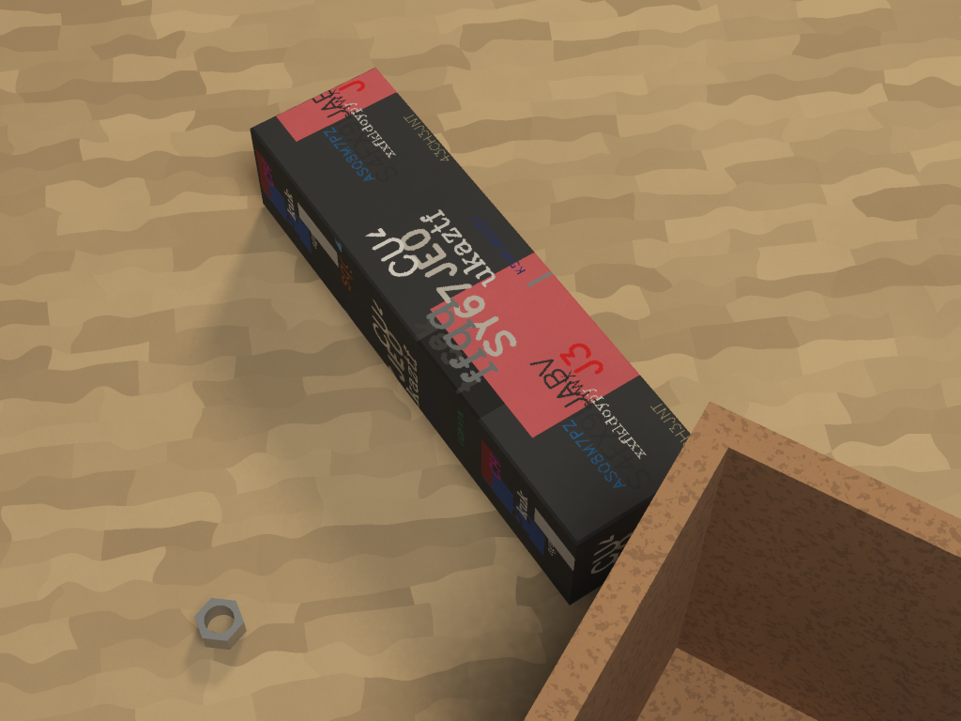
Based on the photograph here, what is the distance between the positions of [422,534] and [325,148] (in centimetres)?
13.0

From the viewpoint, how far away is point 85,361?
53.2 centimetres

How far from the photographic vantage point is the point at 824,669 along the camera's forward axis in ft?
1.434

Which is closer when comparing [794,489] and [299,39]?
[794,489]

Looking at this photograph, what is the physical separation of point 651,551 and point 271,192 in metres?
0.239

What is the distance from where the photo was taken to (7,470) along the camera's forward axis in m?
0.510

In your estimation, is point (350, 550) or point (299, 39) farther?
point (299, 39)

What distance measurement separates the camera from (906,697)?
425mm

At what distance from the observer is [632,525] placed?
1.527 ft

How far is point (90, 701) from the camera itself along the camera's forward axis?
469 millimetres

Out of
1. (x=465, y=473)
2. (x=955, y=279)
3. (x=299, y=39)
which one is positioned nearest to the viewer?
(x=465, y=473)

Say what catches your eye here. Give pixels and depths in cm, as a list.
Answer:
- box (471, 326): 49.1 cm

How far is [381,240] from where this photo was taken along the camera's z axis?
508mm

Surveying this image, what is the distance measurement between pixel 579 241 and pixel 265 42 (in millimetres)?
148

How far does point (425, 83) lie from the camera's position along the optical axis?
599mm

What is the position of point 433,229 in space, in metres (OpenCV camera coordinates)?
(-0.015, -0.041, 0.511)

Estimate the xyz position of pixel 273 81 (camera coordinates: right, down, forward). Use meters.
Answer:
(-0.076, -0.103, 0.599)

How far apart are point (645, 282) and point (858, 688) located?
16.8 cm
